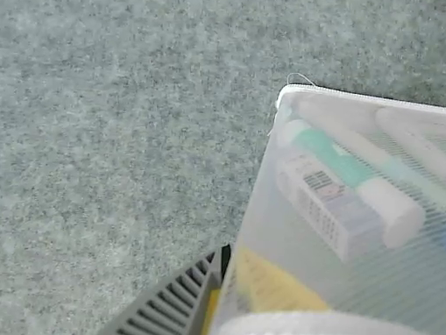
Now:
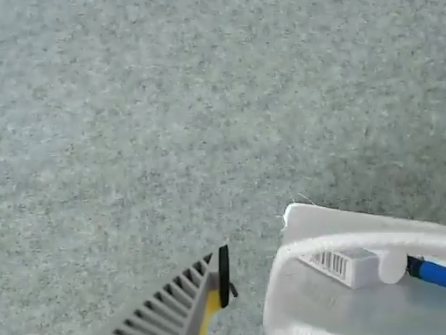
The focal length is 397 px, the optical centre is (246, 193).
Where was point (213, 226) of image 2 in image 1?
[240, 140]
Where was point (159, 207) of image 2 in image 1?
[174, 99]
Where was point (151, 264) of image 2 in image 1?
[155, 172]
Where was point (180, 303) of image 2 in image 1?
on the gripper
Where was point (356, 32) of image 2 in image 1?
out of view
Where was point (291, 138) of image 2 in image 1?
[367, 40]
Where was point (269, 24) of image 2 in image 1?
out of view
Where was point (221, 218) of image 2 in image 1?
[251, 132]
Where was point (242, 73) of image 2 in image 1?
out of view
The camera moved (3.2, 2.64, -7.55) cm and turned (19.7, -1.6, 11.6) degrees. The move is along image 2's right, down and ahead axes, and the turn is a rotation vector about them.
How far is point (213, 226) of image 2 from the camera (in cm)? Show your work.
Match in image 1: (240, 140)
Lens distortion: small
Without the rotation = (240, 140) rotated by (-19.7, 1.6, -11.6) degrees = (254, 278)
Disparity in y = 278 - 226 = 52 px
Pixels from centre = 278 - 193 = 85 px
Depth = (focal length · move down - pixels from centre · move ahead) / disparity = (397 · 2.64 - 85 · (-7.55)) / 52 = (1048.08 - (-641.75)) / 52 = 1689.83 / 52 = 32.5 cm
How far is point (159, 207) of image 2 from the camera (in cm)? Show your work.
Match in image 1: (174, 99)
Lens distortion: small
Without the rotation = (174, 99) rotated by (-19.7, 1.6, -11.6) degrees = (183, 252)
Disparity in y = 252 - 207 = 45 px
Pixels from centre = 252 - 193 = 59 px
Depth = (focal length · move down - pixels from centre · move ahead) / disparity = (397 · 2.64 - 59 · (-7.55)) / 45 = (1048.08 - (-445.45)) / 45 = 1493.53 / 45 = 33.2 cm
